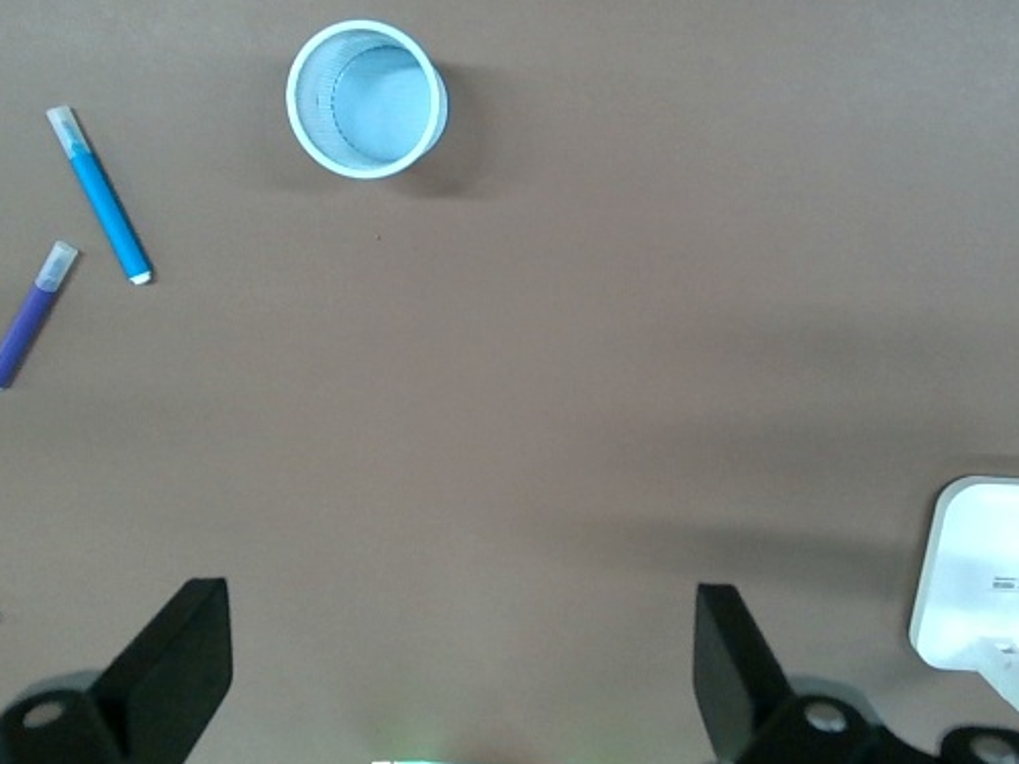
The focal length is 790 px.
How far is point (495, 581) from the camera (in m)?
0.643
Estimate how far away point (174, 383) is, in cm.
60.3
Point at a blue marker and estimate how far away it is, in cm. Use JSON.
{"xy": [62, 119], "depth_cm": 55.3}
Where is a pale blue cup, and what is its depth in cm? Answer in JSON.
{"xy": [366, 92], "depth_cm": 55.0}
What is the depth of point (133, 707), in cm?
11.3
